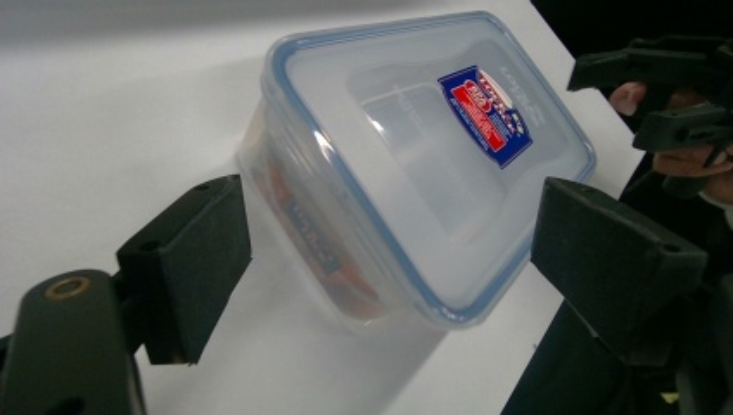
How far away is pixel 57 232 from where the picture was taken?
129mm

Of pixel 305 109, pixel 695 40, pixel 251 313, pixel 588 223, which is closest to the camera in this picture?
pixel 588 223

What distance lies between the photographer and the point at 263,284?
0.161m

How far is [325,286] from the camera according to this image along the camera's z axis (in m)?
0.170

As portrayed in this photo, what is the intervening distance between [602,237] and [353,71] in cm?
10.3

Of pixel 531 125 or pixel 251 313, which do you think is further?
pixel 531 125

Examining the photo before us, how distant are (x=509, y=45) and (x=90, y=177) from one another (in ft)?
0.766

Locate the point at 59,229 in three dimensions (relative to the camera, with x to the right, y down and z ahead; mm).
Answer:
(-107, 8, 130)

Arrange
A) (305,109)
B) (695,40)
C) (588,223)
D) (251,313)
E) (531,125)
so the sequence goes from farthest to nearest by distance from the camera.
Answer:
(695,40), (531,125), (251,313), (305,109), (588,223)

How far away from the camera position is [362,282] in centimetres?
14.5

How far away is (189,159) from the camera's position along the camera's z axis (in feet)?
0.548

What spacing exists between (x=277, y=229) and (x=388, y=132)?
7.1 cm

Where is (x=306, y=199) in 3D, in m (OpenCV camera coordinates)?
(-0.022, -0.003, 0.145)

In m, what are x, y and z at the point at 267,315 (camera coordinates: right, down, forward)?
(-0.041, 0.045, 0.156)

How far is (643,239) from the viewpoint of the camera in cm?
7.0

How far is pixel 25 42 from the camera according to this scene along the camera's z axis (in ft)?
0.494

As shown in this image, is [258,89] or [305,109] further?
[258,89]

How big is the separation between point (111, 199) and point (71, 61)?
0.066 m

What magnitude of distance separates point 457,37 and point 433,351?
16.6 centimetres

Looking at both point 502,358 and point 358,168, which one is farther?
point 502,358

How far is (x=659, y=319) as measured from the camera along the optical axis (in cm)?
7.1

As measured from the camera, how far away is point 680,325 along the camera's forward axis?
2.73 inches

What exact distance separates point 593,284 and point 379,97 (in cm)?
9.8
